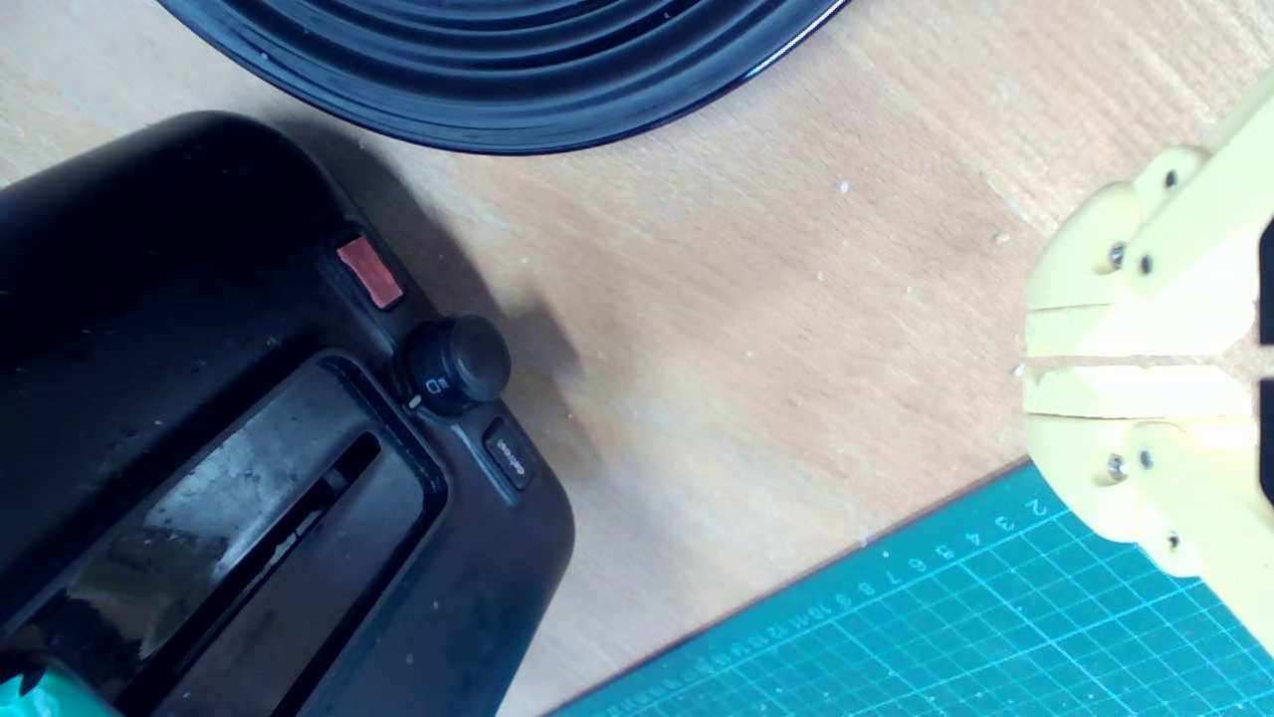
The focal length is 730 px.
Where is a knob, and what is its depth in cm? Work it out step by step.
Position in the image: (457, 362)
Edges: (409, 381), (505, 343)
Span in the image = √((505 − 409)² + (381 − 343)²) = 103 px
Physical span ≈ 3.7 cm
Distance = focal length × physical span / span in the image = 730 × 3.7 / 103 = 26.2 cm
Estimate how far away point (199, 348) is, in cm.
20.8
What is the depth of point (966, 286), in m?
0.259
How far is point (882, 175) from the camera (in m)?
0.249
